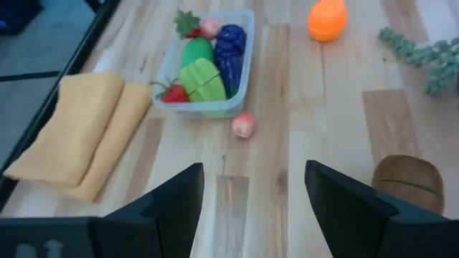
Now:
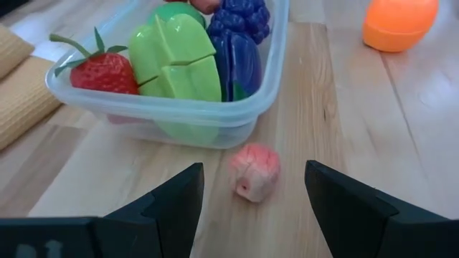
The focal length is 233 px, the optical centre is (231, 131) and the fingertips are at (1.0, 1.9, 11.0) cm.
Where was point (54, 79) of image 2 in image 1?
[156, 101]
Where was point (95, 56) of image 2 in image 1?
[170, 89]
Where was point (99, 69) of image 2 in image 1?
[172, 94]
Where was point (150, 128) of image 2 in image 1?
[196, 113]
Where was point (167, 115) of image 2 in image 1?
[203, 108]
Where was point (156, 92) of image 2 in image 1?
[196, 98]
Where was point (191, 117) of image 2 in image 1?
[213, 108]
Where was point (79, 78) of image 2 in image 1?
[165, 99]
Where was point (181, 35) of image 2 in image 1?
[202, 69]
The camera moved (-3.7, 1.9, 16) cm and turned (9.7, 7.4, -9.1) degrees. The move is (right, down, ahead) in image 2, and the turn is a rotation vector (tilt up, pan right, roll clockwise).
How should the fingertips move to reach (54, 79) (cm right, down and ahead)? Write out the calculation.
Same point in image 1: (156, 101)
Lens distortion: small
With the camera's turn undone = (156, 101) rotated by (-9.7, -7.4, 9.1) degrees = (125, 126)
Disparity in x = 125 - 54 = 71 px
Pixels from centre = 125 - 231 = -106 px
Depth = (focal length · move right - pixels from centre · move ahead) / disparity = (233 · (-3.7) - (-106) · 16) / 71 = (-862.1 - (-1696)) / 71 = 833.9 / 71 = 11.7 cm
Right of the camera ≈ -9.0 cm
Down from the camera ≈ -2.7 cm
Offset = (right, down, depth) - fingertips = (-9.0, -2.7, 11.7) - (1.0, 1.9, 11.0) = (-10.0, -4.6, 0.7) cm
Would closing now pinch that exact spot? no
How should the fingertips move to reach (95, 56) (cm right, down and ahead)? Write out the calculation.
Same point in image 1: (170, 89)
Lens distortion: small
With the camera's turn undone = (170, 89) rotated by (-9.7, -7.4, 9.1) degrees = (143, 116)
Disparity in y = 116 - 56 = 60 px
Pixels from centre = 116 - 131 = -15 px
Depth = (focal length · move down - pixels from centre · move ahead) / disparity = (233 · 1.9 - (-15) · 16) / 60 = (442.7 - (-240)) / 60 = 682.7 / 60 = 11.4 cm
Right of the camera = (x - centre x) · depth / focal length = (95 - 231) · 11.4 / 233 = -6.7 cm
Down from the camera = (y - centre y) · depth / focal length = (56 - 131) · 11.4 / 233 = -3.7 cm
Offset = (right, down, depth) - fingertips = (-6.7, -3.7, 11.4) - (1.0, 1.9, 11.0) = (-7.7, -5.6, 0.4) cm
Would closing now pinch that exact spot? no
